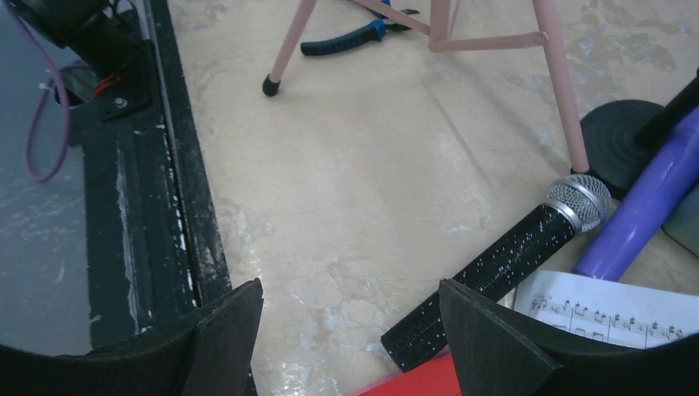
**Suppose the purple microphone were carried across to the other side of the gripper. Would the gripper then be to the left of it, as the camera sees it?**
no

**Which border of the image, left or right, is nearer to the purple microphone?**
right

